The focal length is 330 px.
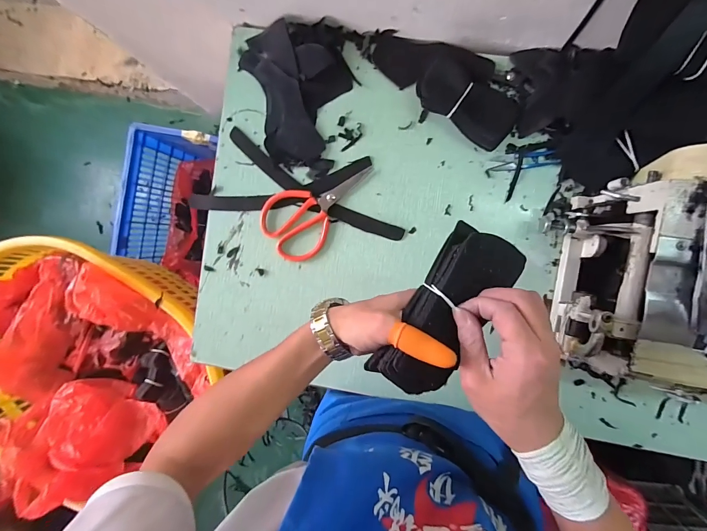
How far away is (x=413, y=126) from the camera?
19.32 inches

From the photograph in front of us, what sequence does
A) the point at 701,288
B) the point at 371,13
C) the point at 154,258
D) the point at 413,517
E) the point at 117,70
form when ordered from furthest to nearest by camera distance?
the point at 117,70
the point at 154,258
the point at 371,13
the point at 701,288
the point at 413,517

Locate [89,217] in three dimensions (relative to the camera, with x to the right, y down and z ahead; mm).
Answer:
(-1026, -188, 1268)

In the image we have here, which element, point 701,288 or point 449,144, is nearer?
point 701,288

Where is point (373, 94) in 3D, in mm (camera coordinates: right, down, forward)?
(30, -257, 491)

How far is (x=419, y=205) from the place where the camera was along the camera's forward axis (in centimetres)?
49.7

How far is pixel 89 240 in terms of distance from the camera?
1.26 m

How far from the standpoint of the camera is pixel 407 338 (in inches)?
10.39

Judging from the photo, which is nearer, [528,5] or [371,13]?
[528,5]

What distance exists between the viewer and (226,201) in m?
0.52

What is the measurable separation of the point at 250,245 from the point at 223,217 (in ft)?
0.20

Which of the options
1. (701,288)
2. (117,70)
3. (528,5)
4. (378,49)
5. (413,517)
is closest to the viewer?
(413,517)

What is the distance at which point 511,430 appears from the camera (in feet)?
0.81

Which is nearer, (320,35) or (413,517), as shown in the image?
(413,517)

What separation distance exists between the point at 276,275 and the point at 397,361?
0.30m

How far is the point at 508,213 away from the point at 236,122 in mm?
441

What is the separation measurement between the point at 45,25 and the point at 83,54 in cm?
14.3

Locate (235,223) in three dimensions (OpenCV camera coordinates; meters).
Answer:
(-0.187, -0.066, 0.517)

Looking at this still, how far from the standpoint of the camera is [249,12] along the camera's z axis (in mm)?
477

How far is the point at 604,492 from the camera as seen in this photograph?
237 millimetres

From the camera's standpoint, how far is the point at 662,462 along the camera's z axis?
1156 millimetres

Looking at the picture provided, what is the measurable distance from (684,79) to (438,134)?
0.882 feet

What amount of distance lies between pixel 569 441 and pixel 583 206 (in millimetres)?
335
